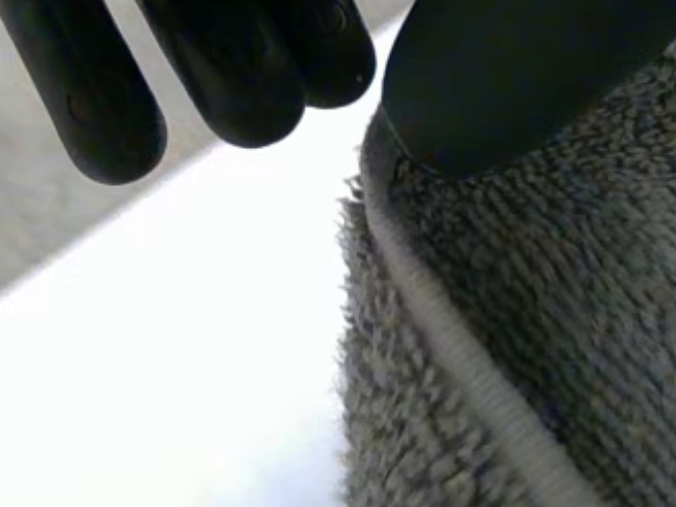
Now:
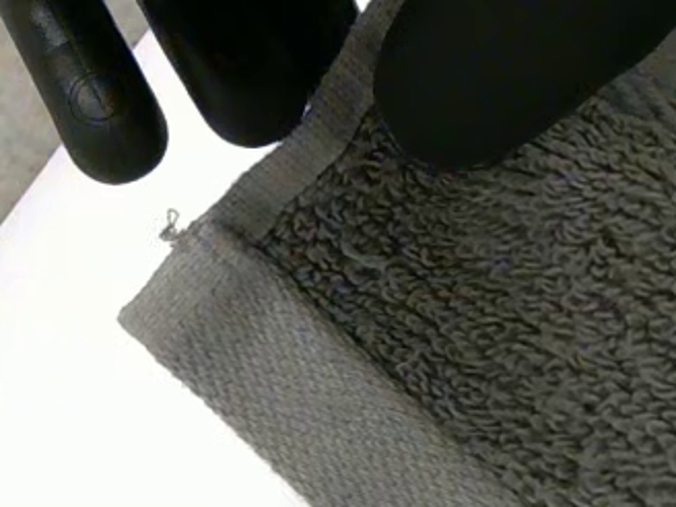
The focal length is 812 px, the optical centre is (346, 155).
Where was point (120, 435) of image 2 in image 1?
out of view
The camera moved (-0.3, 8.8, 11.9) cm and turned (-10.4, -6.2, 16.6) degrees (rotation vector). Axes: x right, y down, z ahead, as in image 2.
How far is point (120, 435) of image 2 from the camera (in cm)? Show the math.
Same point in image 1: out of view, so can't triangulate
Depth by eye ≈ 26.4 cm
